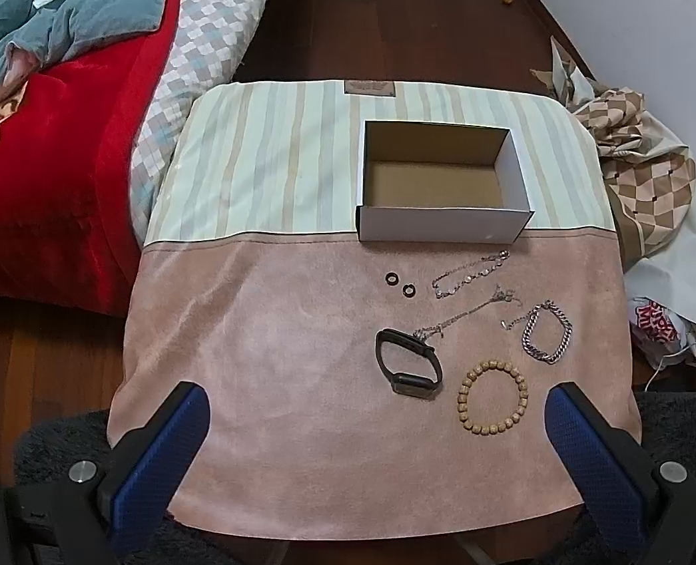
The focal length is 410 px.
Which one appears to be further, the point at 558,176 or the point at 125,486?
the point at 558,176

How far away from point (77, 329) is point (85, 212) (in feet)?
1.834

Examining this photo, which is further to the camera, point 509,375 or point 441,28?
point 441,28

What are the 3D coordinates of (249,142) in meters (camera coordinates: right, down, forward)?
(-0.133, -0.184, 0.510)

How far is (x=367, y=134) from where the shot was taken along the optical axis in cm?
45.4

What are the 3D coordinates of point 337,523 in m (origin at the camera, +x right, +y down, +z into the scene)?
(-0.013, 0.225, 0.334)

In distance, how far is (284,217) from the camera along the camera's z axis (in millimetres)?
463

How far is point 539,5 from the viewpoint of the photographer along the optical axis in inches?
52.82

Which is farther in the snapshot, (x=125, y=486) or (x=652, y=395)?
(x=652, y=395)

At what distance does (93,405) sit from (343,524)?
761mm

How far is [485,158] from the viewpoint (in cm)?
47.6

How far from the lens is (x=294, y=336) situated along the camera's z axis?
409 mm

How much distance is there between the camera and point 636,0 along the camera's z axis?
76.2 centimetres

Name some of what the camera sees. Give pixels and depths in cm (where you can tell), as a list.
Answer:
- chunky silver chain bracelet [549,333]
- black band [409,363]
- empty white cardboard box [442,184]: 47.8 cm
- small cloth-covered table [266,347]: 40.5 cm
- wooden bead bracelet [493,396]

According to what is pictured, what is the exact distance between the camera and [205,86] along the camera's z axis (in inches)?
22.73

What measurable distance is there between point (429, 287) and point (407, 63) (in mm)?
1105

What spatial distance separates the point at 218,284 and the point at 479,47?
4.491 ft

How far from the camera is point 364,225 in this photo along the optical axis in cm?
42.0
